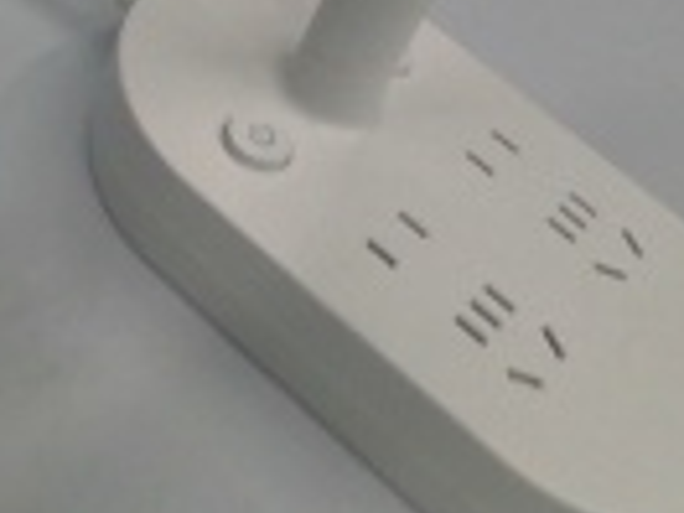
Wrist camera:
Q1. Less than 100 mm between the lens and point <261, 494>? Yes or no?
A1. No.

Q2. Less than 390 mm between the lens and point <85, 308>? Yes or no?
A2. Yes.

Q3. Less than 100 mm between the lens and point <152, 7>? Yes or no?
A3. No.

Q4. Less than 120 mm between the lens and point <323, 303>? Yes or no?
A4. No.

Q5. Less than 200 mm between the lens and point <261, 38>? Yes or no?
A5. No.

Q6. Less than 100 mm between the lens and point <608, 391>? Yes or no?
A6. No.

